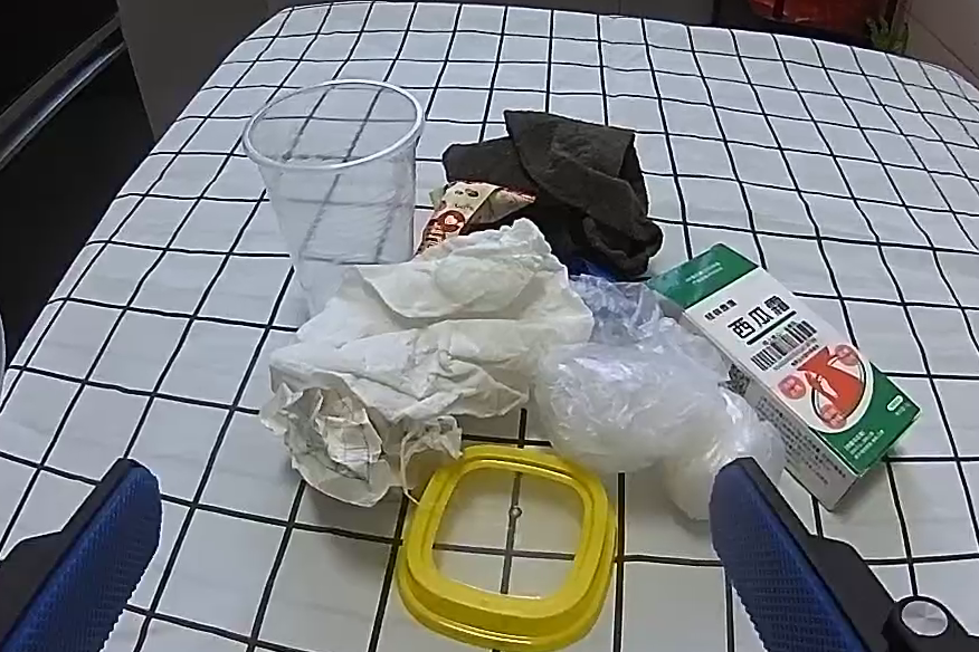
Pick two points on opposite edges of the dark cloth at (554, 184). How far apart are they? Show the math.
Physical size: about 10.2 cm
Edge pixels: (445, 152), (647, 212)
Apparent size = sqrt((647 - 445)^2 + (212 - 152)^2) = 211 px
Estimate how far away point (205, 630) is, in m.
0.202
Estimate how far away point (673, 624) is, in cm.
19.6
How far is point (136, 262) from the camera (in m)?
0.343
